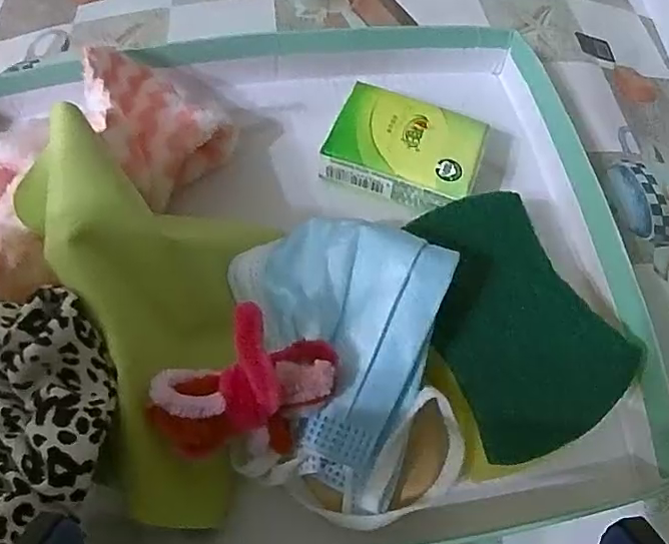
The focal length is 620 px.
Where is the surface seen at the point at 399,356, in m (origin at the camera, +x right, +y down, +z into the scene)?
(0.019, 0.025, 0.183)

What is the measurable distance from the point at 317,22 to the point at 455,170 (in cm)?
14.3

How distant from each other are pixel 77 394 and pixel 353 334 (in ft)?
0.278

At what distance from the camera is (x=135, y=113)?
0.243 m

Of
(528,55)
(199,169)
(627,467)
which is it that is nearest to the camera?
(627,467)

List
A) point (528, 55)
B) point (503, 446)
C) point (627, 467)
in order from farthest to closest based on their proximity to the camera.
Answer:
point (528, 55) → point (627, 467) → point (503, 446)

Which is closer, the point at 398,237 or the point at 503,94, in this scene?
the point at 398,237

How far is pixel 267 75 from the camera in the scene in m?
0.296

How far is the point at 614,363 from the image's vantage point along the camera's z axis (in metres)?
0.200

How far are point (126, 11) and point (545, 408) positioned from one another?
0.314m

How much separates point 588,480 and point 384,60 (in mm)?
217

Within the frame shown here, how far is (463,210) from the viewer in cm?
22.9

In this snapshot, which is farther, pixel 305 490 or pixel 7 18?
pixel 7 18

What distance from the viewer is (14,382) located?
16.4 cm

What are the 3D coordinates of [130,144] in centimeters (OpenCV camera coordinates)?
(-7.9, -5.1, 22.8)

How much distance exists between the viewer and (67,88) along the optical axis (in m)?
0.278

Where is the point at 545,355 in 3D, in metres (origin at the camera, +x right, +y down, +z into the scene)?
(0.072, 0.028, 0.201)

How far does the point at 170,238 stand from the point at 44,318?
2.00 inches

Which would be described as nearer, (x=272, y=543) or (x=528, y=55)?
(x=272, y=543)

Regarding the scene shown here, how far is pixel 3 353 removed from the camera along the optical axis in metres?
0.165

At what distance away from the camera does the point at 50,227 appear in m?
0.180

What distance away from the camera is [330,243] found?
0.205m

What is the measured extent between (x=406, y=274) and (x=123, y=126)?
124mm
